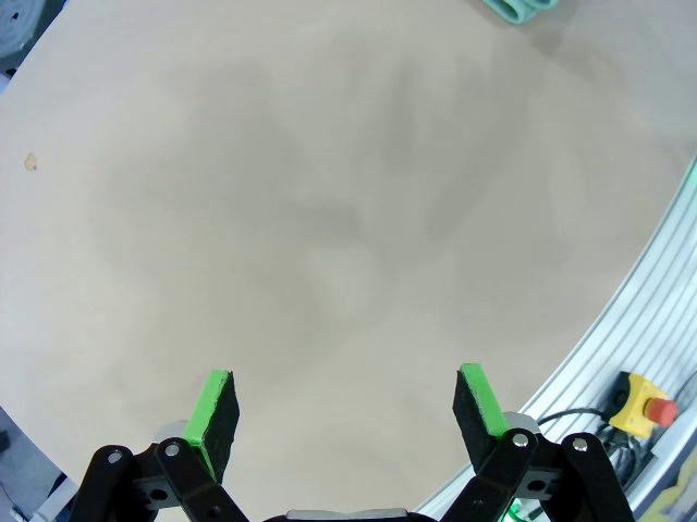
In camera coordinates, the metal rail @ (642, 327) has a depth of 0.464 metres.
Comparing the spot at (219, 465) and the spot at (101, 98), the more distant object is the spot at (101, 98).
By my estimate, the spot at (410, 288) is 0.305 metres from the camera.
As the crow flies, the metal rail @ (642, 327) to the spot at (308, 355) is 0.491 metres.
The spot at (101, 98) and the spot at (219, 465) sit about 0.320 metres from each other.
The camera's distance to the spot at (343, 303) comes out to 0.304 metres.
